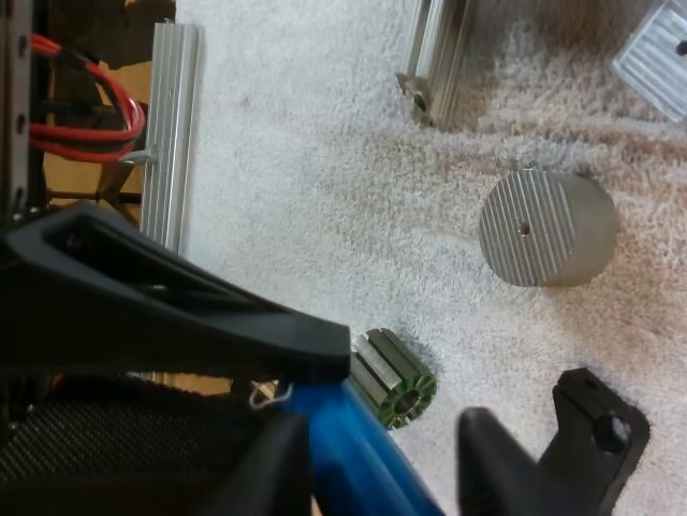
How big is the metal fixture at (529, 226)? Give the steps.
Physical size ≈ 5.6 cm
Edge pixels: (479, 225), (616, 230)
Size in the image = √((616 - 479)² + (230 - 225)²) = 137 px
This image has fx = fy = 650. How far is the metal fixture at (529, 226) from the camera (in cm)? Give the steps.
Distance from the camera = focal length × physical size / size in the image = 650 × 5.6 / 137 = 26.6 cm
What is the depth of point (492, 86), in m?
0.32
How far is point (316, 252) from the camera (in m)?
0.45
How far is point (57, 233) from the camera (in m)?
0.14
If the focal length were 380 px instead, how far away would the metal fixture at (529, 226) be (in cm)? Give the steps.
Distance from the camera = focal length × physical size / size in the image = 380 × 5.6 / 137 = 15.5 cm
